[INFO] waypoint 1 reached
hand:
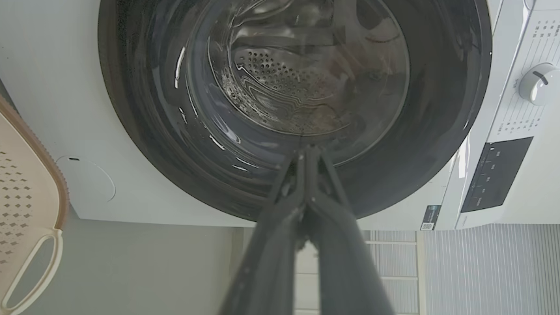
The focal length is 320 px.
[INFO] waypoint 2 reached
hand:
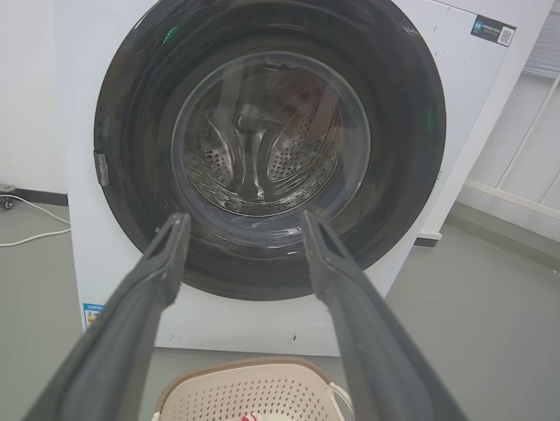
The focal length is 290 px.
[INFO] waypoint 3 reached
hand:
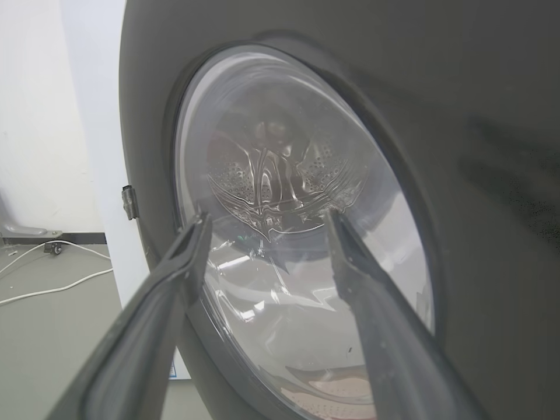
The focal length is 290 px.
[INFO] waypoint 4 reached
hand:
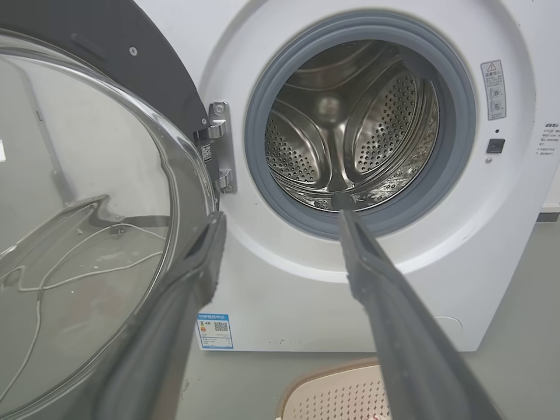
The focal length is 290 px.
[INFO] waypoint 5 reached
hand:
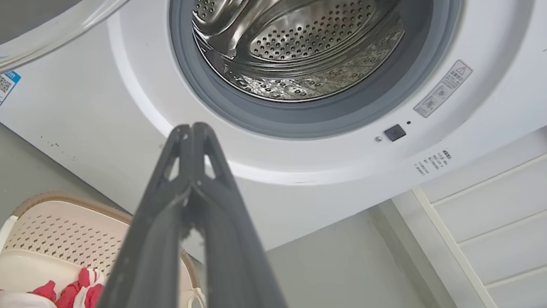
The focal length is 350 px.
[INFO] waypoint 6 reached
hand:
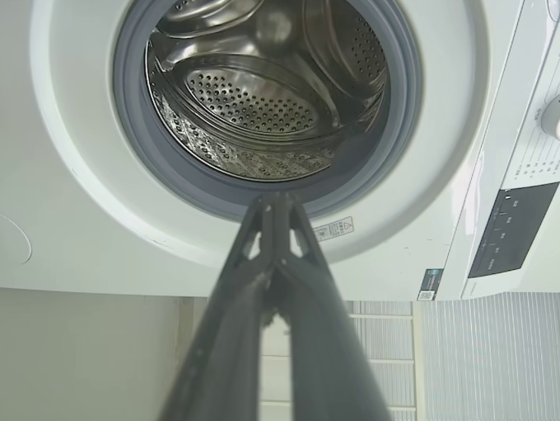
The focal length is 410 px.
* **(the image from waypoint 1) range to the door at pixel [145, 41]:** 40.4 cm
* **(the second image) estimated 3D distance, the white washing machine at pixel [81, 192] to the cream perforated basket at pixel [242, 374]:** 40.6 cm
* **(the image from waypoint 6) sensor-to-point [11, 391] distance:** 75.6 cm
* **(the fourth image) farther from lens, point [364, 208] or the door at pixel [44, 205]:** point [364, 208]
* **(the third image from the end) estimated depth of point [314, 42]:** 36.1 cm
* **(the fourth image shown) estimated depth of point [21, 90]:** 18.6 cm
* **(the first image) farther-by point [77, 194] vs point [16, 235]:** 17.2 cm
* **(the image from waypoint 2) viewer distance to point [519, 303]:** 114.4 cm
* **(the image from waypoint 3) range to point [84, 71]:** 33.7 cm
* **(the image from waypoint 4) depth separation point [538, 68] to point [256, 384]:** 25.8 cm
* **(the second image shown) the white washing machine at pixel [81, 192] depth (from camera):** 40.6 cm
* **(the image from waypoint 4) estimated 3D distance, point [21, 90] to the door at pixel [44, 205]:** 8.7 cm
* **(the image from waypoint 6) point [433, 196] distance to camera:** 50.1 cm
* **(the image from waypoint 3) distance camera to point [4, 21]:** 73.6 cm
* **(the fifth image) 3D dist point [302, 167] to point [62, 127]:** 38.8 cm
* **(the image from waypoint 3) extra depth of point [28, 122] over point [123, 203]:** 48.1 cm
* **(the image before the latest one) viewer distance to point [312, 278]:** 111.0 cm
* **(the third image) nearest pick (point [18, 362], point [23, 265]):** point [18, 362]
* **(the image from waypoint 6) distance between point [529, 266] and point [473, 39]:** 37.9 cm
